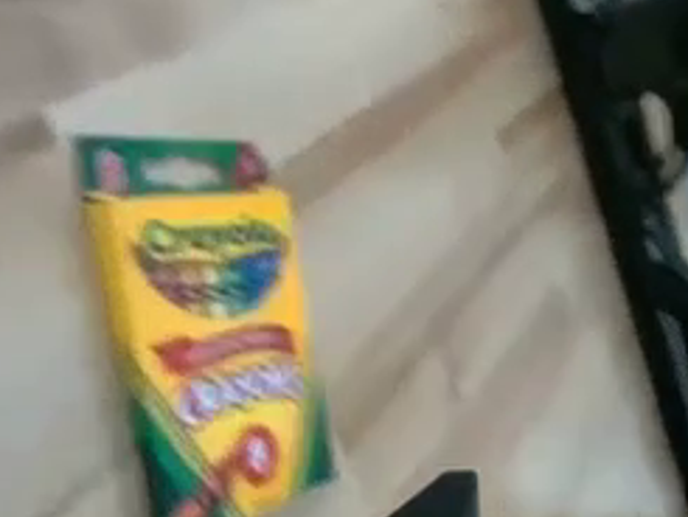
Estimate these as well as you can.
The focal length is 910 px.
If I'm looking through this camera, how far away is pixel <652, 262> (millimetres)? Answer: Looks like 537 mm.
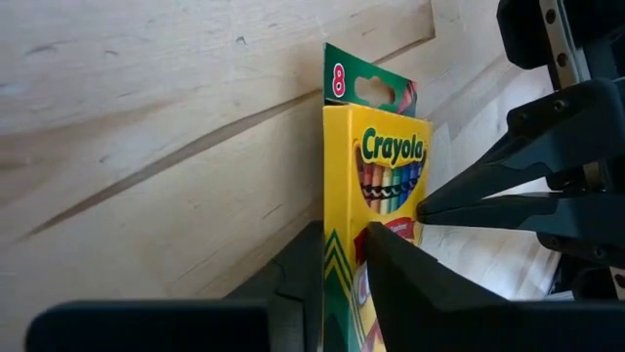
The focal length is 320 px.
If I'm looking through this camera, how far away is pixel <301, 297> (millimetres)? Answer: Looks like 59 mm.
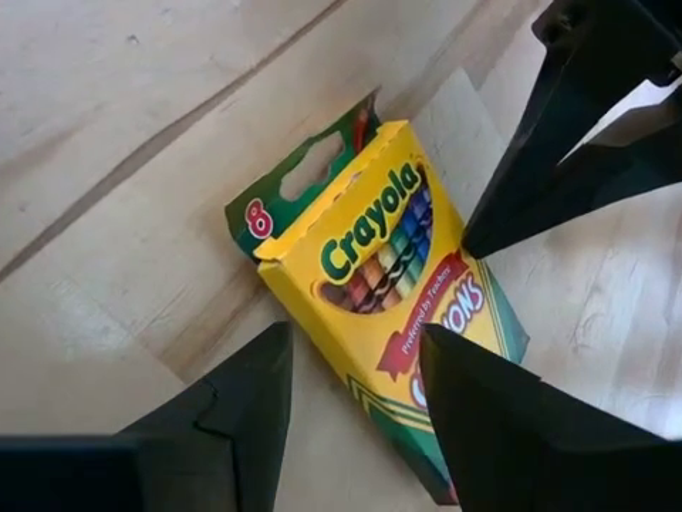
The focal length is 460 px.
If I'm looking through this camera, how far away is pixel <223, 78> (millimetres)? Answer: Looks like 117 mm.
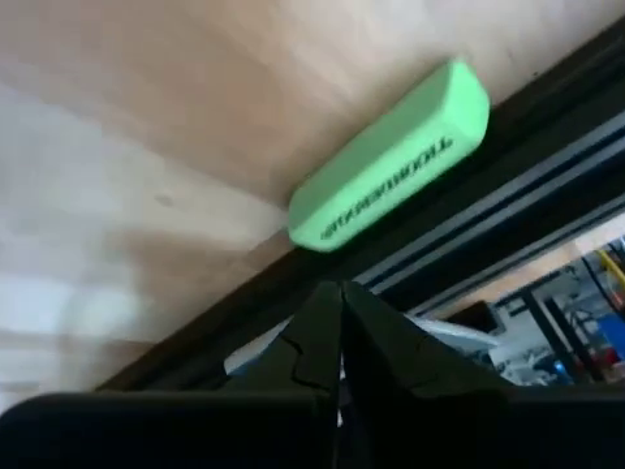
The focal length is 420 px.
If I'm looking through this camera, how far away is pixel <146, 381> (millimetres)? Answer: Looks like 169 mm.
